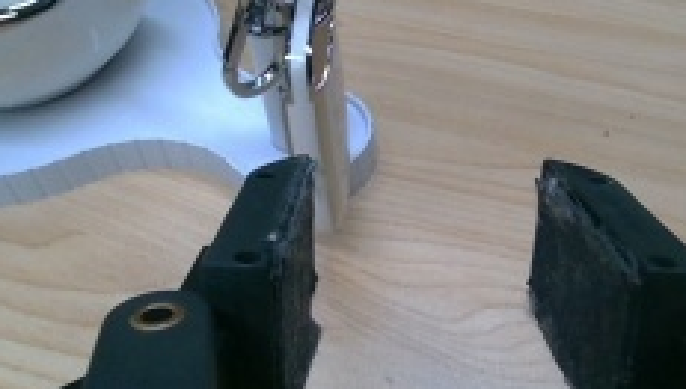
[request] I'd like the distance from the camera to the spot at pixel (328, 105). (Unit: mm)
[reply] 185 millimeters
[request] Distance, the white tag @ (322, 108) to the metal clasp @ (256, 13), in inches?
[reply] 1.3 inches
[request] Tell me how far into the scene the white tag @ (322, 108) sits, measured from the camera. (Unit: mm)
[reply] 183 millimeters
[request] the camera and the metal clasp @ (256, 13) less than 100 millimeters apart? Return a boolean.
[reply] false
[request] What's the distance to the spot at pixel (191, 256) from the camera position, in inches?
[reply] 9.1 inches
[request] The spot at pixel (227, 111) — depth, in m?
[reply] 0.264 meters
